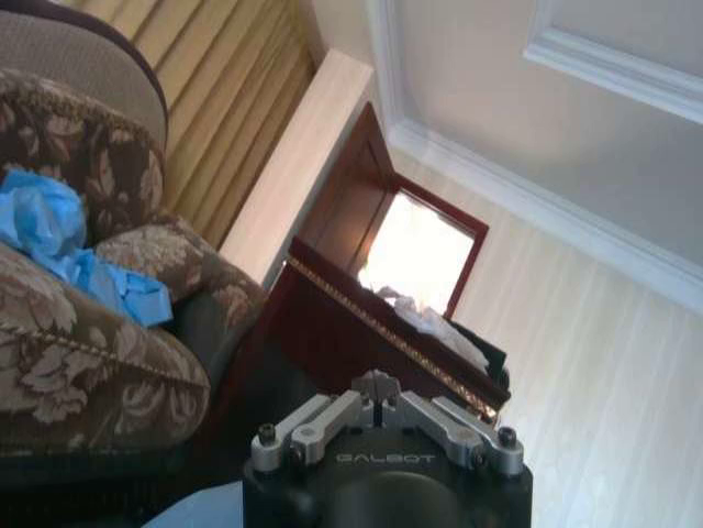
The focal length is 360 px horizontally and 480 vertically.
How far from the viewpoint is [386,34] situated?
2740 mm

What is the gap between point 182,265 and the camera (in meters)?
1.269

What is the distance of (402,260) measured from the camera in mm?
3190

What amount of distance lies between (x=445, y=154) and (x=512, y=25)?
119.2cm

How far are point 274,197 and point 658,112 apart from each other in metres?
2.448

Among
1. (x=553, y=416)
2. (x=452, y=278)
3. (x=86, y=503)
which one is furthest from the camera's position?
(x=452, y=278)

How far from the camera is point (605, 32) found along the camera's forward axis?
198.6 centimetres

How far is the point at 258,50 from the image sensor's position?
293.3 centimetres

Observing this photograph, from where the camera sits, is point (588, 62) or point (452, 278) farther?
point (452, 278)

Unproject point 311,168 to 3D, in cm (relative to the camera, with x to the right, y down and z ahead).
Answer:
(-34.0, -55.9, 272.6)

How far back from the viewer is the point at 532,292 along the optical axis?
2.789 metres

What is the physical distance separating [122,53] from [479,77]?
2.170m

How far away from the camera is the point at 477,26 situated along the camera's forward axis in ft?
7.542

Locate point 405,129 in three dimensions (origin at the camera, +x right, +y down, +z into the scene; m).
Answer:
(0.482, -0.999, 3.468)

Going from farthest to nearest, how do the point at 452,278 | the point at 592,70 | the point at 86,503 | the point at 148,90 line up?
the point at 452,278
the point at 592,70
the point at 148,90
the point at 86,503

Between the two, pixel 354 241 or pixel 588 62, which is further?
pixel 354 241

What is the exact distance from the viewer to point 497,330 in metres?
2.769

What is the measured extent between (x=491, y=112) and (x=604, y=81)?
801 mm

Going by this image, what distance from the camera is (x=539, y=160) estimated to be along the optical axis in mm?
2709

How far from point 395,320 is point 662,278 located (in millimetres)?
2871

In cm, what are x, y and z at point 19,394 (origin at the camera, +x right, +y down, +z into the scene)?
(-60.2, 17.1, 63.5)

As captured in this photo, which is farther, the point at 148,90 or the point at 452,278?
the point at 452,278

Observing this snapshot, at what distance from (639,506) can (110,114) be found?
3267mm
